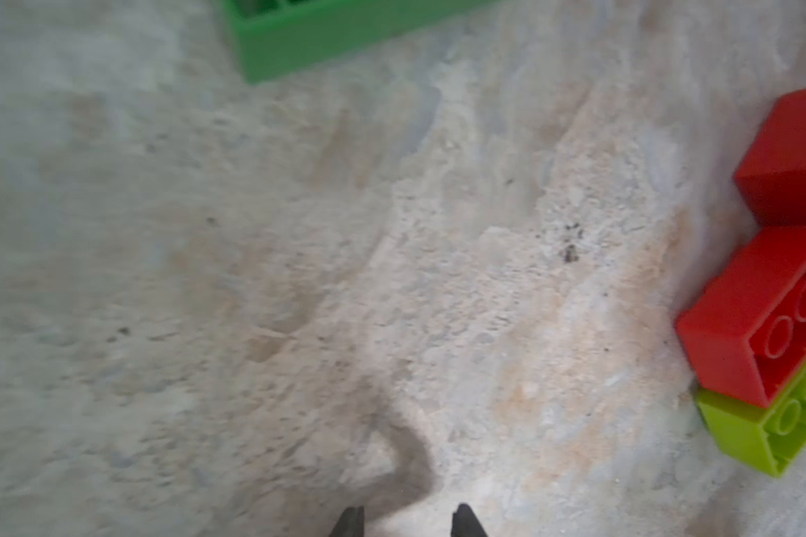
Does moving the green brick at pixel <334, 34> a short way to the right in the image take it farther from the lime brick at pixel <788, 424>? no
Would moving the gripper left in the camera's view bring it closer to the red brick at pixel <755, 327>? no
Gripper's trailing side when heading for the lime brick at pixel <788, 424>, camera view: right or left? left
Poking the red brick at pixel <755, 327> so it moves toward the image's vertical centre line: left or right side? right
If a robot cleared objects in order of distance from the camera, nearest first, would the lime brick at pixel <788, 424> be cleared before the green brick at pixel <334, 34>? no
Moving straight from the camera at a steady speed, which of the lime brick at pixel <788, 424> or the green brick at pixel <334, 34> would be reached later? the lime brick
